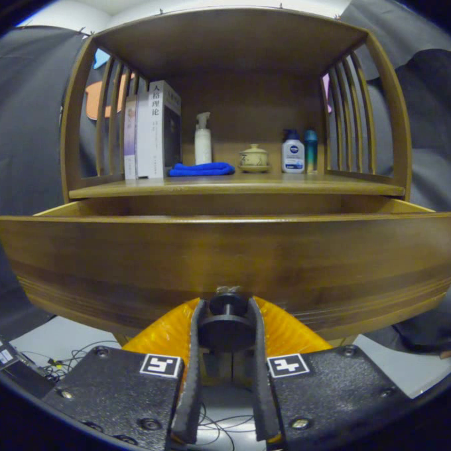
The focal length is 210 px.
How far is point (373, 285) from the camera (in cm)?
14.3
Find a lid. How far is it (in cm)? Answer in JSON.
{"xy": [255, 149], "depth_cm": 52.3}
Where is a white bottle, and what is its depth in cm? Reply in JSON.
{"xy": [292, 152], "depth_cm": 54.0}
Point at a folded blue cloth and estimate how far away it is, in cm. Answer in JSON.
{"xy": [201, 169], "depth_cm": 45.6}
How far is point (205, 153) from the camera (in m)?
0.546
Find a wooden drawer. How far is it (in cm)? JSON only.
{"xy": [234, 262], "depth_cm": 13.7}
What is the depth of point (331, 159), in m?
0.533
